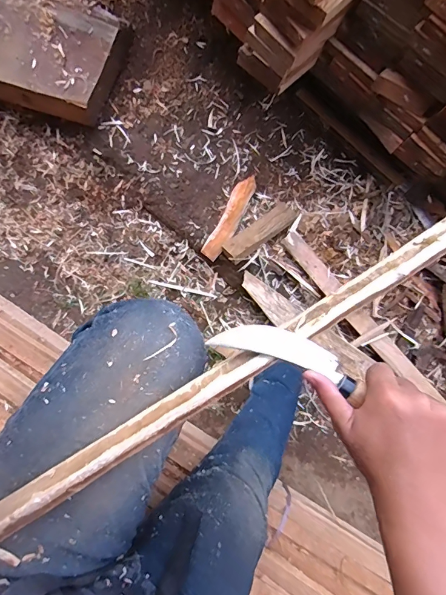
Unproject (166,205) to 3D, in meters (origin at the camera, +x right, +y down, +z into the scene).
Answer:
(-0.158, -0.259, 1.099)

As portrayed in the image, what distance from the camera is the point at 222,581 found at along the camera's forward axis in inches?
20.00

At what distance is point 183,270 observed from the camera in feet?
3.705

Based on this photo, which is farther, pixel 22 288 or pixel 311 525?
pixel 22 288

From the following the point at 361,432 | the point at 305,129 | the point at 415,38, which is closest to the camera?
the point at 361,432

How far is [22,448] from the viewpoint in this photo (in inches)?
14.31

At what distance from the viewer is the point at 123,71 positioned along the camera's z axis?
3.692 ft

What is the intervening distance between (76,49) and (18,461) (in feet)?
3.420

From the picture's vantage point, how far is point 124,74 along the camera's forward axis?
1124 mm

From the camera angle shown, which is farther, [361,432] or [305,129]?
[305,129]

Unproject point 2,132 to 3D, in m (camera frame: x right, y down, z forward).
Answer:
(-0.668, -0.497, 1.176)

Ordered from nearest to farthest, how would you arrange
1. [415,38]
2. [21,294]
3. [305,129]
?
[415,38] → [21,294] → [305,129]

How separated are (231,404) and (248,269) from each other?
14.47 inches

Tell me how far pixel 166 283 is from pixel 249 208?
1.058ft

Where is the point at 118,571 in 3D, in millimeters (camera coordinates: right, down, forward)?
(-110, 289, 411)

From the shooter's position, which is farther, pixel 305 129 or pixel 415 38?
pixel 305 129

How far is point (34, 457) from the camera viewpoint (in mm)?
354

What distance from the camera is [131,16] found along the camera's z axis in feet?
3.690

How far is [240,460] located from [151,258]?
0.651 meters

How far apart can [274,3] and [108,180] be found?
0.628 m

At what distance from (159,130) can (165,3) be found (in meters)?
0.363

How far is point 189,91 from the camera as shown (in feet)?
3.713

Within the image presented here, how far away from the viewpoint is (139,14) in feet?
3.695
